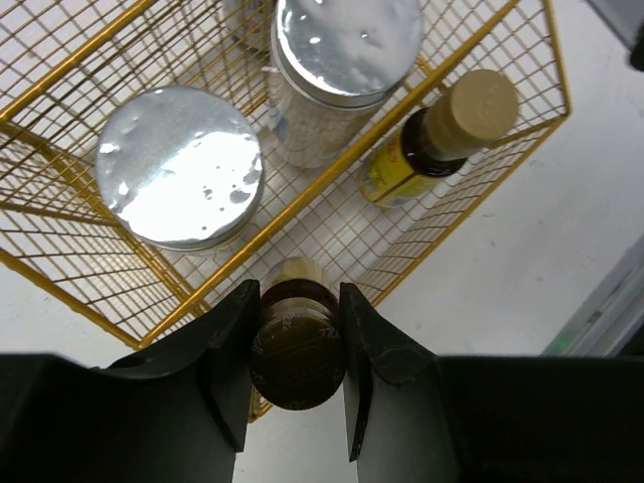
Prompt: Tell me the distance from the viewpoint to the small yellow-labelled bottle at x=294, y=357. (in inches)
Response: Looking through the camera, the small yellow-labelled bottle at x=294, y=357 is about 4.3 inches away.

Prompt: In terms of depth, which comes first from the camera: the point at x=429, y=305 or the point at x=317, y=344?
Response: The point at x=429, y=305 and the point at x=317, y=344 differ in depth, and the closer of them is the point at x=317, y=344.

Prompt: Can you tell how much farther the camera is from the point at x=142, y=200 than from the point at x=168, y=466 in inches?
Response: The depth gap between the point at x=168, y=466 and the farther point at x=142, y=200 is 2.7 inches.

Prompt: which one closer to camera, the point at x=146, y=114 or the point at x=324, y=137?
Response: When the point at x=146, y=114 and the point at x=324, y=137 are compared by distance to the camera, the closer is the point at x=146, y=114.

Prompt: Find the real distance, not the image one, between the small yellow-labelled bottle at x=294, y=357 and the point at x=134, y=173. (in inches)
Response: Taking depth into account, the small yellow-labelled bottle at x=294, y=357 and the point at x=134, y=173 are 3.2 inches apart.

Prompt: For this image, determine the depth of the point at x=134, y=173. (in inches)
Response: In camera coordinates, the point at x=134, y=173 has a depth of 5.3 inches.

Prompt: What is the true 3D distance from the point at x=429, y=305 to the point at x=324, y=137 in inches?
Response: As the crow flies, the point at x=429, y=305 to the point at x=324, y=137 is 8.0 inches.

